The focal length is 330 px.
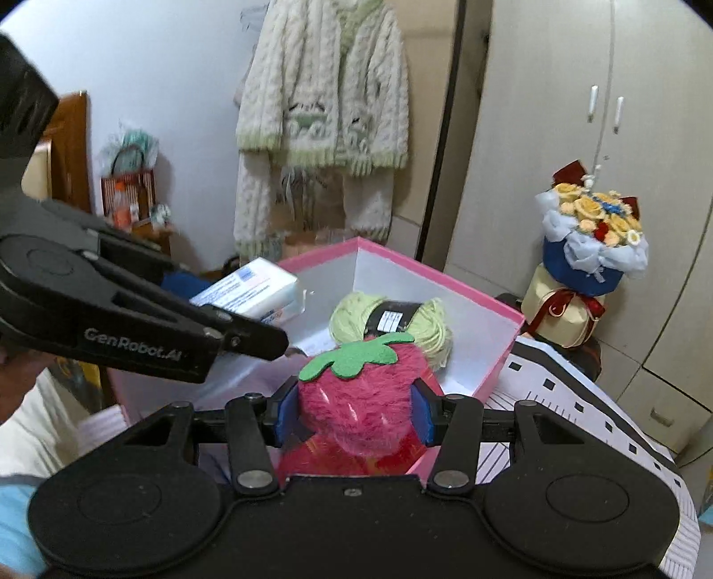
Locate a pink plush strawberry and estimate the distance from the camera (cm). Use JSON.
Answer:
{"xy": [356, 401], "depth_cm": 12.4}

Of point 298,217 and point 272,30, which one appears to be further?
point 298,217

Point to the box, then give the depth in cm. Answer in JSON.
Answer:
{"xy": [490, 338], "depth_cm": 29.1}

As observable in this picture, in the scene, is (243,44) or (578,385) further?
(243,44)

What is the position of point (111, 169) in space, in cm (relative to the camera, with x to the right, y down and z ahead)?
(-90.7, -52.3, 92.8)

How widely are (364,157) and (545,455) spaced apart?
3.463ft

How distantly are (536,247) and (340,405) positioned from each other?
0.864 m

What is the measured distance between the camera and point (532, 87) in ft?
2.055

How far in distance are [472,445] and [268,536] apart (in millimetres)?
49

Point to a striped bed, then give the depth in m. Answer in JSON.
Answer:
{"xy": [579, 414], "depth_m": 0.323}

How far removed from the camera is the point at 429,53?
850 millimetres

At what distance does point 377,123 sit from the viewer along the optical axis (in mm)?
937

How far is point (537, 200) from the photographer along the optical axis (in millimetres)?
552

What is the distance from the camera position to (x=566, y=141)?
63.1 centimetres

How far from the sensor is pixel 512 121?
707mm

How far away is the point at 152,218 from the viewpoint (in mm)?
1002

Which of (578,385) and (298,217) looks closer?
(578,385)

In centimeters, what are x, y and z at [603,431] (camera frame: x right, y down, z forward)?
(30.6, 14.9, 29.8)

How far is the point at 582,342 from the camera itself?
61.3cm

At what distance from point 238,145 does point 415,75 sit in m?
0.652
